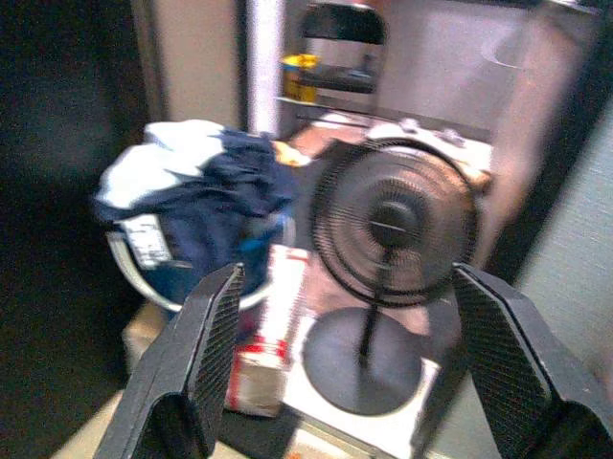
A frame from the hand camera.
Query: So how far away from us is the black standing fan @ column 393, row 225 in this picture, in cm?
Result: about 72 cm
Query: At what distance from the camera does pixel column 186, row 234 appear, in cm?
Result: about 57 cm
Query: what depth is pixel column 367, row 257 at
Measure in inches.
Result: about 30 in
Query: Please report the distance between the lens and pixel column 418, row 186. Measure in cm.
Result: about 70 cm
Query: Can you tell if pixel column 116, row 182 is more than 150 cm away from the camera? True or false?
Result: false
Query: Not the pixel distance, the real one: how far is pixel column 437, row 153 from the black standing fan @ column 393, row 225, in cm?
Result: about 15 cm
